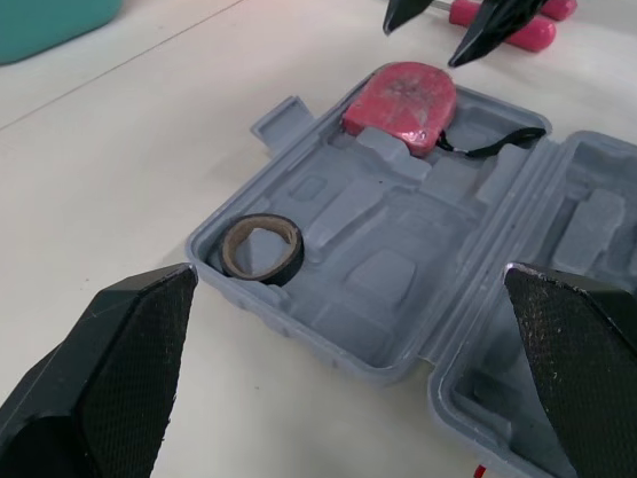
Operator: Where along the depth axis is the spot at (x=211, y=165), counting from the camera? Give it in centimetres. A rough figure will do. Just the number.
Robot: 28
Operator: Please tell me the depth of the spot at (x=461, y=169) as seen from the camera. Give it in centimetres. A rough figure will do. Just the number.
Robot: 26
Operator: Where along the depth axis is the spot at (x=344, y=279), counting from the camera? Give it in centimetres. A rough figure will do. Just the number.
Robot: 22
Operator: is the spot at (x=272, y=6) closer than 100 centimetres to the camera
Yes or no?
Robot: Yes.
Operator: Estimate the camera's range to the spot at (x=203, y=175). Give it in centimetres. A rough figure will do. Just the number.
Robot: 27
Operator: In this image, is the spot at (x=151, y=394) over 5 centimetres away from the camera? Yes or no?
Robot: Yes.
